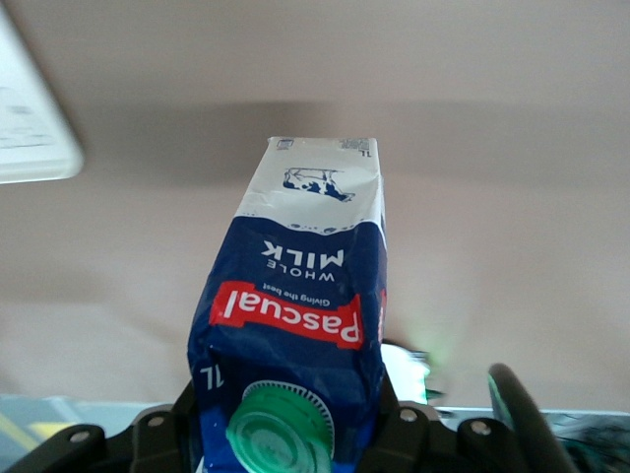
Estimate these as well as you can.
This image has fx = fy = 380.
> What is the distance between the camera and pixel (98,357)?
702 millimeters from the camera.
> What is the distance between the camera and pixel (263,79)?
362 millimeters from the camera.
> What is the distance between the camera and pixel (270,195)?
196 millimeters from the camera.
> What is the distance between the camera and pixel (37,169)?
425 millimeters from the camera.
> What is the distance between the camera and pixel (354,420)?
110 millimeters from the camera.
> What is the distance between the camera and pixel (328,431)?
109 millimeters from the camera.
> Is it more than 400 millimeters from the camera to pixel (271,249)?
Nope.
